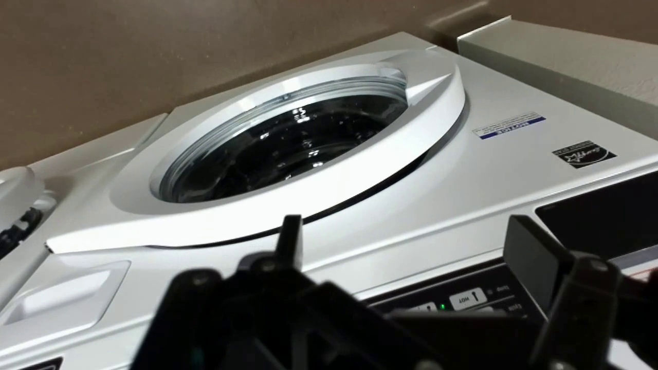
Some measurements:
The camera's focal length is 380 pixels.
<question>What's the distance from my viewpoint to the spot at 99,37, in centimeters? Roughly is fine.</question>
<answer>Its depth is about 102 centimeters.</answer>
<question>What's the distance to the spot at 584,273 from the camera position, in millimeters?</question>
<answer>112 millimeters.</answer>
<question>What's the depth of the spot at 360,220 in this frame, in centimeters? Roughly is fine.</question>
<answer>I'd say 37 centimeters.</answer>
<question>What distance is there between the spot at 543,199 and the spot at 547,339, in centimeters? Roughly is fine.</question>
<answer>Best guess: 27 centimeters.</answer>
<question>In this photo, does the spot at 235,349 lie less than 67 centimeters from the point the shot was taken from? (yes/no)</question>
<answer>yes</answer>
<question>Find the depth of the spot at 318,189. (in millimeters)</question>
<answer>Somewhere near 379 millimeters.</answer>
